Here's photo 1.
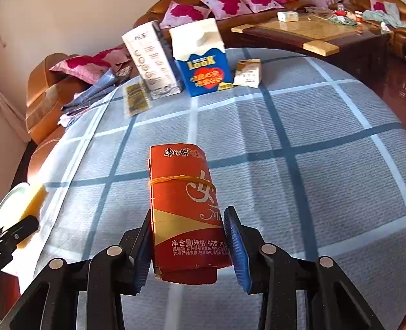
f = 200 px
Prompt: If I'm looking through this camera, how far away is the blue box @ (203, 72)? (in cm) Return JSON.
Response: {"value_cm": 27.4}

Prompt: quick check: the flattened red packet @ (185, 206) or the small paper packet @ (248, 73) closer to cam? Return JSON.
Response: {"value": "flattened red packet"}

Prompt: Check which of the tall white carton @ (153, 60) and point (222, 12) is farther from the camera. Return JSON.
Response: {"value": "point (222, 12)"}

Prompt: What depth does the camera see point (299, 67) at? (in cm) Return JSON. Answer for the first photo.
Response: {"value_cm": 27.1}

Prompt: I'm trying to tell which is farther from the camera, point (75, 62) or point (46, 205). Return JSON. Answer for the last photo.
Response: {"value": "point (75, 62)"}

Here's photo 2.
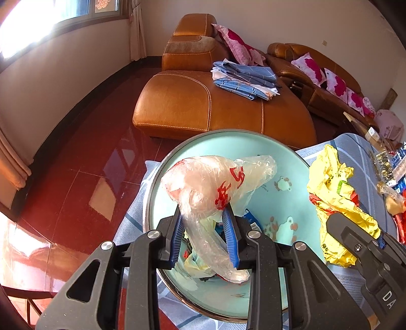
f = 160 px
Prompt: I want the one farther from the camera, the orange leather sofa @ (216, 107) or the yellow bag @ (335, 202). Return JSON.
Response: {"value": "orange leather sofa"}

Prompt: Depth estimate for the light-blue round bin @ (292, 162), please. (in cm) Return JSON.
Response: {"value_cm": 20.2}

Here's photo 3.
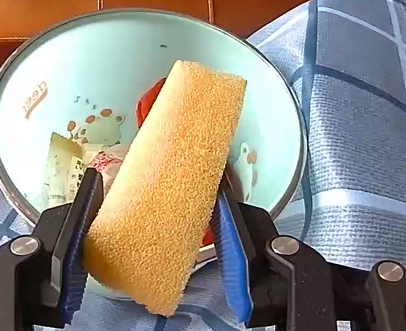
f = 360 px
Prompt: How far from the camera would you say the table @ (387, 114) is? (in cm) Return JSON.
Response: {"value_cm": 25.2}

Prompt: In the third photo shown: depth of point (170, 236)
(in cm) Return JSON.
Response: {"value_cm": 9.7}

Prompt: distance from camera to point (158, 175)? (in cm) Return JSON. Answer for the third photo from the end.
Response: {"value_cm": 11.8}

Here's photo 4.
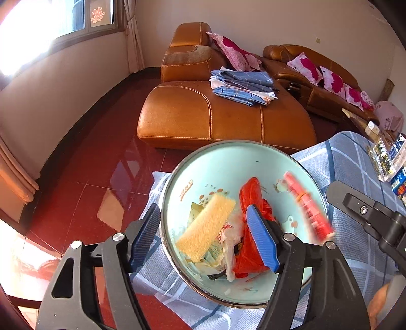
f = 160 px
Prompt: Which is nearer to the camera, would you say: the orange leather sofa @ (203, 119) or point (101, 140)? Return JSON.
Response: {"value": "orange leather sofa @ (203, 119)"}

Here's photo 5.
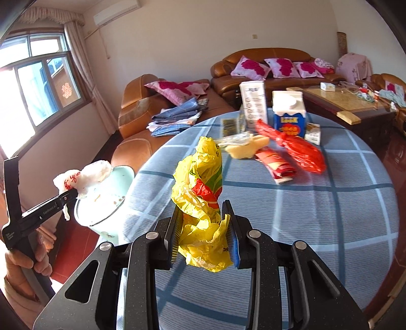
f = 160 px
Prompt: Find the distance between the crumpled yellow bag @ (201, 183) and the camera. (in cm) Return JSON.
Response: {"value_cm": 11.3}

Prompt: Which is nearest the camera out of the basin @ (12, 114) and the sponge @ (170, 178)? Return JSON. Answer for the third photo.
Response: {"value": "sponge"}

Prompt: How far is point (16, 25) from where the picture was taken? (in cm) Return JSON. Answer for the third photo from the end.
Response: {"value_cm": 66.3}

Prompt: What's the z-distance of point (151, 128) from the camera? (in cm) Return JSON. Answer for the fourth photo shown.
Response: {"value_cm": 70.5}

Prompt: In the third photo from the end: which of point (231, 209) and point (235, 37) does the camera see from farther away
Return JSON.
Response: {"value": "point (235, 37)"}

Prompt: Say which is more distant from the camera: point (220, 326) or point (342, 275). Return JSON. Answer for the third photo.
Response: {"value": "point (220, 326)"}

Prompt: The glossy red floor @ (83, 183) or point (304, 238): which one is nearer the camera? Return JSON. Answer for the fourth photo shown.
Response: {"value": "point (304, 238)"}

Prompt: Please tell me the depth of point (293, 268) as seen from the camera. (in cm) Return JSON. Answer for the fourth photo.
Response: {"value_cm": 5.1}

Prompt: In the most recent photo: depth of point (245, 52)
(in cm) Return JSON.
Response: {"value_cm": 192.3}

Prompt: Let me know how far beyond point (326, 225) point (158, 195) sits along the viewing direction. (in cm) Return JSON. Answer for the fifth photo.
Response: {"value_cm": 13.0}

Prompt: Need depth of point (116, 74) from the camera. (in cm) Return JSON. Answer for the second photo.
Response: {"value_cm": 151.0}

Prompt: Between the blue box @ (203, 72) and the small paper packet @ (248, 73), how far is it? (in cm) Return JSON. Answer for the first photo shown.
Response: {"value_cm": 6.8}

